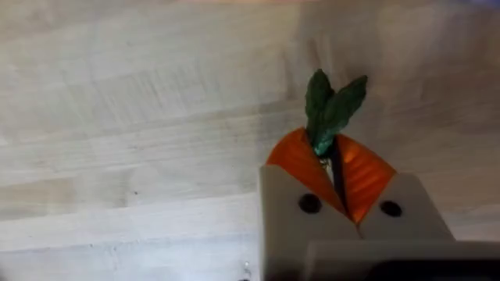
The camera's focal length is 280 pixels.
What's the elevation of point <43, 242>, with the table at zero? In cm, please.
roughly 0.0 cm

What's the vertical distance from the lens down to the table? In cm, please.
roughly 25.0 cm

